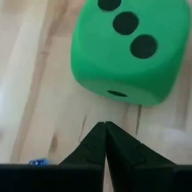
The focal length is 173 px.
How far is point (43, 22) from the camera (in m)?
0.229
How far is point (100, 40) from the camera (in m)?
0.117
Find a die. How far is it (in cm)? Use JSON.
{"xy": [130, 51], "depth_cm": 11.1}
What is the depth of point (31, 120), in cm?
20.1
